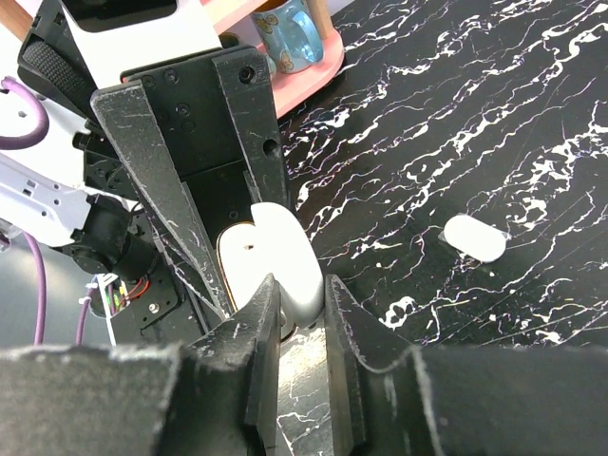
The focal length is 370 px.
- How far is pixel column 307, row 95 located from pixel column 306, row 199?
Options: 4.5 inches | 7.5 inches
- 7.5 inches
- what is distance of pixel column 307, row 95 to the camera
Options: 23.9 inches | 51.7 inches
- 23.9 inches
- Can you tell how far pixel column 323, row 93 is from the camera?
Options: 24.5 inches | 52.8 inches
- 24.5 inches
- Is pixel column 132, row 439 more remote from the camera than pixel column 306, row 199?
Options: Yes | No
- No
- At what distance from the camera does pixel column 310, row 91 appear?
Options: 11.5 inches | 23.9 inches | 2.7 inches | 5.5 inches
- 23.9 inches
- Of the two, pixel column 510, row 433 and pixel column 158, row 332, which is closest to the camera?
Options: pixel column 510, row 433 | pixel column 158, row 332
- pixel column 510, row 433
